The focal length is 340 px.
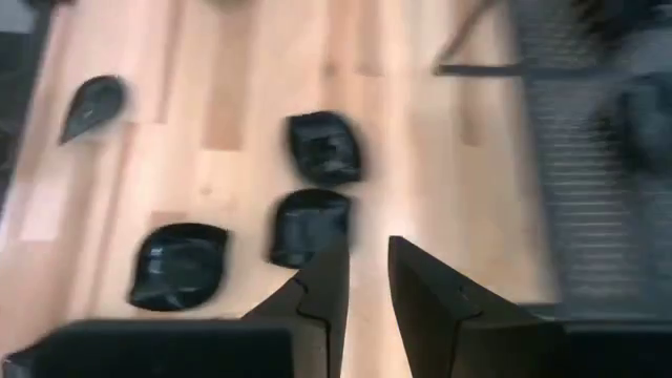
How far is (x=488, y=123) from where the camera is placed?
44.3cm

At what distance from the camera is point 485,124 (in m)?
0.442

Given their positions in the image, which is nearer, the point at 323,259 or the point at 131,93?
the point at 323,259

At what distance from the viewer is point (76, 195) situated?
14.05 inches

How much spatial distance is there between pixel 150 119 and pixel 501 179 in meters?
0.426

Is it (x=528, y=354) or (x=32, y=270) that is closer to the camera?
(x=528, y=354)

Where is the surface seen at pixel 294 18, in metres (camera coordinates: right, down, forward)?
(-0.056, -0.224, 0.442)

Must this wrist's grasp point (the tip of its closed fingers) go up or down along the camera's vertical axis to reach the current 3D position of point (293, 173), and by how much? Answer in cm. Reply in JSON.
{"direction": "up", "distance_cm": 3.8}

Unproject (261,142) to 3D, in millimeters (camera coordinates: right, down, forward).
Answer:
(-87, -57, 397)

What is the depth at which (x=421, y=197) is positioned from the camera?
40.8 cm

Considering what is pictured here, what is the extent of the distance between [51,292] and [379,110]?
401 mm

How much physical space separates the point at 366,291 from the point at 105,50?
1.353 ft

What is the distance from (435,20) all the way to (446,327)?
498 mm

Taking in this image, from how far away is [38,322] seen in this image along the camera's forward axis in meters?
0.326

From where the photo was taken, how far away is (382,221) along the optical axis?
0.395 m

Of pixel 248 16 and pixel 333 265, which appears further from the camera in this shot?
pixel 248 16

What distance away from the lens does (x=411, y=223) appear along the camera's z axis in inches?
15.69

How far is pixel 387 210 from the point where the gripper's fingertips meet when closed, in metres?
0.293

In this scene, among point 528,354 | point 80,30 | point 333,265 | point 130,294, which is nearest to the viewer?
point 528,354

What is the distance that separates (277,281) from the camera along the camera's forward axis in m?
0.364

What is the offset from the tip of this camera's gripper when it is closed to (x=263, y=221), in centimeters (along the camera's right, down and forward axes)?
(-9.2, 1.5, 26.8)

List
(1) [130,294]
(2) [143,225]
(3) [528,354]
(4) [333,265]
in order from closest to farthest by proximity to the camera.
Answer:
(3) [528,354] < (4) [333,265] < (1) [130,294] < (2) [143,225]

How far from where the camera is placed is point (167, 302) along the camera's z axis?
0.321 m

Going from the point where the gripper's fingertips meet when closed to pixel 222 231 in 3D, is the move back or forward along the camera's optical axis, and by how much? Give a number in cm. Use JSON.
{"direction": "forward", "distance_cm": 23.8}

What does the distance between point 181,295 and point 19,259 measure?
170 mm

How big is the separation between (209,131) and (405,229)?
0.829 ft

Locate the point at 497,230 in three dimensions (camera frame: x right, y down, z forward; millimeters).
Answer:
(193, 48, 411)
